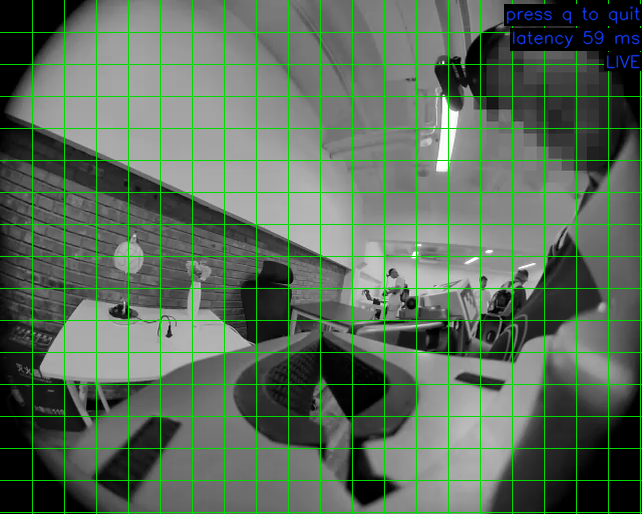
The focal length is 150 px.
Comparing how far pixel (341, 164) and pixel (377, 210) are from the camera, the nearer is pixel (341, 164).
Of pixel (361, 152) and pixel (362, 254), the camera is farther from pixel (362, 254).
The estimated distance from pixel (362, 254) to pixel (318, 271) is 1.3 meters.
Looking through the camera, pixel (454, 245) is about 2.3 meters away.
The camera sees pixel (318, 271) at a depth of 2.2 meters.
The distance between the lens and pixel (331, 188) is 2.0 meters.
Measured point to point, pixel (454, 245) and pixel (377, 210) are 1.7 meters apart.
